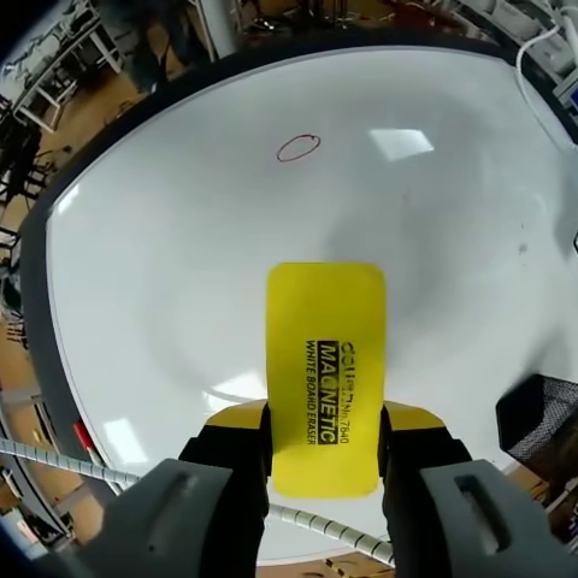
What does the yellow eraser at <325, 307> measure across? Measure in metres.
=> around 0.045 metres
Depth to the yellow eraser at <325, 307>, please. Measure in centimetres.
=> around 9.9 centimetres
